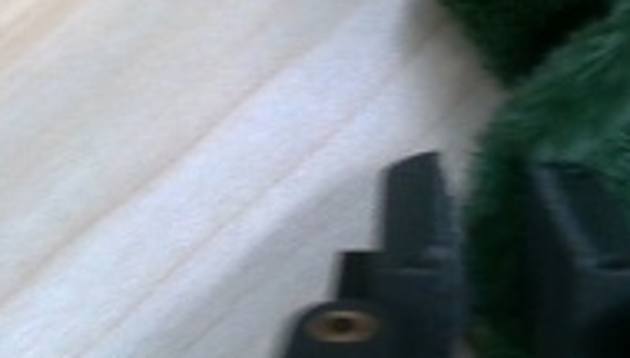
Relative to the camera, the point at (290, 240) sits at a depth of 12 cm.
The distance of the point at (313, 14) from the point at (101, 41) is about 4 cm.
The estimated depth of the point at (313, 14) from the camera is 13 cm.
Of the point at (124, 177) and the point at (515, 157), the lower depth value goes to the point at (515, 157).
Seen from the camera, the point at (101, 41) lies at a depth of 13 cm.
